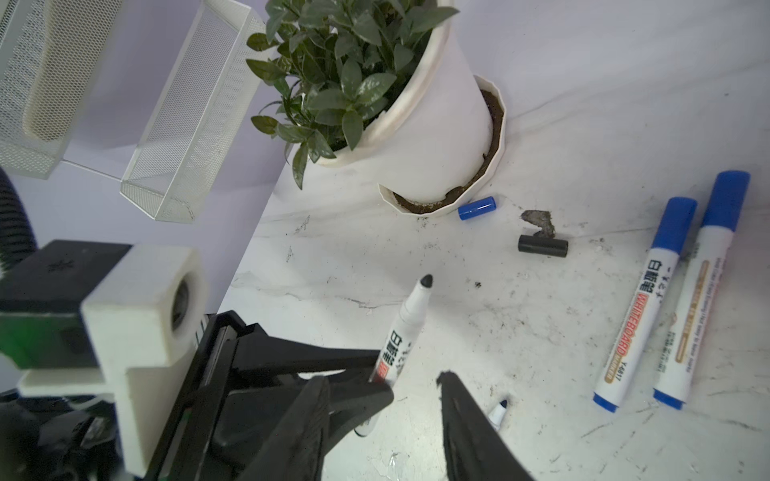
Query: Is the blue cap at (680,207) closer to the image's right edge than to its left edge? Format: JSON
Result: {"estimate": "yes"}
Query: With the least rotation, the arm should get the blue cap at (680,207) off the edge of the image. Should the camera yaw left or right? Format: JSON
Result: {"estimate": "left"}
